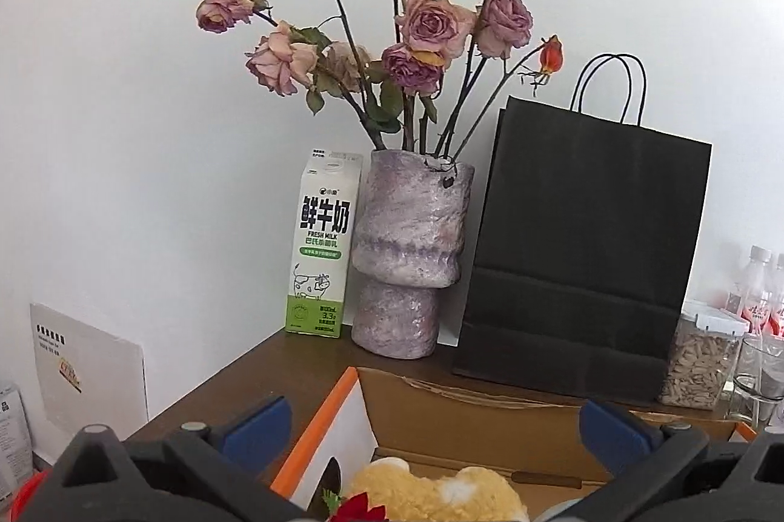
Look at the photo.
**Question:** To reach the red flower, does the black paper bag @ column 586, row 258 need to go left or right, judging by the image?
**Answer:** left

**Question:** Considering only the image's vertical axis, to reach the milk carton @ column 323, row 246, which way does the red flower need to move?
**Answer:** up

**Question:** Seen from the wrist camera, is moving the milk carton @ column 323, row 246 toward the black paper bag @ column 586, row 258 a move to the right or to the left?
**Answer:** right

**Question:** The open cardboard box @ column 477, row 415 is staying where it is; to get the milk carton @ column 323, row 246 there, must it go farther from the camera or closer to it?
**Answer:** closer

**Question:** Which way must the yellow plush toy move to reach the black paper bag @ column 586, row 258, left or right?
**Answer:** right

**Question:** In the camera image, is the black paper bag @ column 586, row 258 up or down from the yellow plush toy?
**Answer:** up

